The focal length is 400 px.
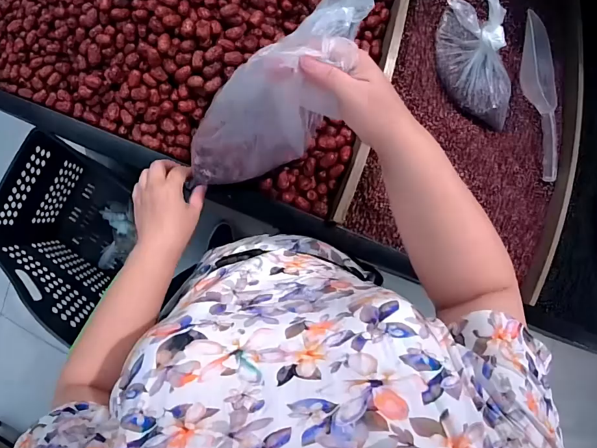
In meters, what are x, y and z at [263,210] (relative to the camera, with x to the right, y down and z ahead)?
(-0.050, -0.020, 0.563)

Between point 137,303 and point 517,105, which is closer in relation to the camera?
point 137,303

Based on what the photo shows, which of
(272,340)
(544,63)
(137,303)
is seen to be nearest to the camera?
(272,340)

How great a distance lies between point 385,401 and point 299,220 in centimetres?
35.5

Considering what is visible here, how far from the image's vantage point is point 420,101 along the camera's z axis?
0.581 m

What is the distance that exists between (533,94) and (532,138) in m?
0.077

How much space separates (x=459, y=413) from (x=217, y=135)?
0.375 meters

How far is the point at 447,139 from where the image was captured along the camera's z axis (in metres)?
0.590

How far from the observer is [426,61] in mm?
580

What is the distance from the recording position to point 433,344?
278 millimetres

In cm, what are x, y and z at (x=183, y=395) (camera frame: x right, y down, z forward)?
(-6.9, 11.5, 23.8)

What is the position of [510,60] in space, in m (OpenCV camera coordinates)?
(0.411, -0.274, 0.617)

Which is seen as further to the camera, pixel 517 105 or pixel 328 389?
pixel 517 105

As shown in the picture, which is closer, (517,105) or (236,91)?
(236,91)

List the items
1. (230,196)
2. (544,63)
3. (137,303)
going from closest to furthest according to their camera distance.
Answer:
1. (137,303)
2. (230,196)
3. (544,63)

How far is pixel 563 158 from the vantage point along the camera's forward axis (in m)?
0.625

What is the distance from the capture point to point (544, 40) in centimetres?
58.8

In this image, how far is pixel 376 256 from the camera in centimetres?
62.2

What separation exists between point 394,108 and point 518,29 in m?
0.532

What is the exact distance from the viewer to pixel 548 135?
1.955 ft

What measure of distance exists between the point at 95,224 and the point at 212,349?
117.8cm

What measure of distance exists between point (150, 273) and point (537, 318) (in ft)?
2.218

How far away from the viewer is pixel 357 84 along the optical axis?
0.992 feet
